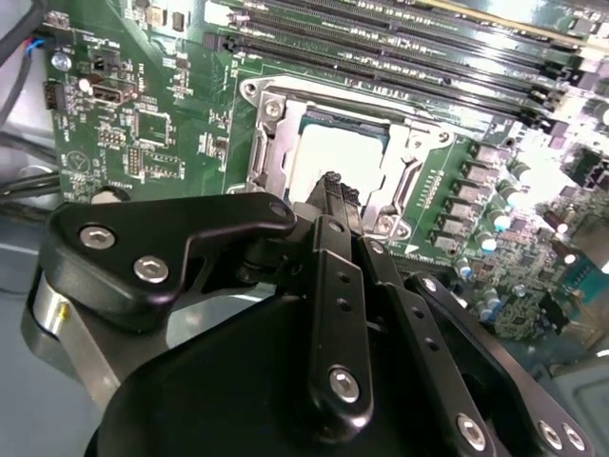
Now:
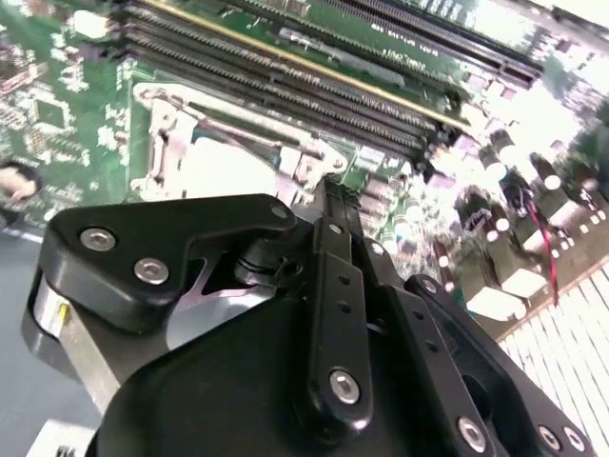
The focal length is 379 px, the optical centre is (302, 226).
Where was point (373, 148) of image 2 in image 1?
[480, 113]
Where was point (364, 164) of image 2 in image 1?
[470, 133]
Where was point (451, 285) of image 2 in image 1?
[572, 257]
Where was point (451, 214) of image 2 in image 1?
[562, 178]
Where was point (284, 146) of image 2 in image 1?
[392, 124]
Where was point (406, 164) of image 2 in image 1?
[515, 125]
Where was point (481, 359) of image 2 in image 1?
on the gripper
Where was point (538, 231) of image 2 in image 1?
out of view
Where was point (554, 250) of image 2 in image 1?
out of view
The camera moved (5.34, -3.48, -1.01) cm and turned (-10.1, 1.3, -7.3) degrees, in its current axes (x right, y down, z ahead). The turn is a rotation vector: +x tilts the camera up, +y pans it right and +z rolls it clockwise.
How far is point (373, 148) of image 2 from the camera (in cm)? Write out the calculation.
Match in image 1: (480, 113)
Lens distortion: small
Without the rotation = (480, 113) rotated by (10.1, -1.3, 7.3) degrees = (499, 63)
Shift in x = 499 - 373 = 126 px
Pixels from centre = 499 - 302 = 197 px
Depth = (focal length * move right - pixels from centre * move ahead) / shift = (379 * 5.34 - 197 * (-1.01)) / 126 = (2023.86 - (-198.97)) / 126 = 2222.83 / 126 = 17.6 cm
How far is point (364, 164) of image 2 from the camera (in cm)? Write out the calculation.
Match in image 1: (470, 133)
Lens distortion: small
Without the rotation = (470, 133) rotated by (10.1, -1.3, 7.3) degrees = (484, 83)
Shift in x = 484 - 364 = 120 px
Pixels from centre = 484 - 302 = 182 px
Depth = (focal length * move right - pixels from centre * move ahead) / shift = (379 * 5.34 - 182 * (-1.01)) / 120 = (2023.86 - (-183.82)) / 120 = 2207.68 / 120 = 18.4 cm
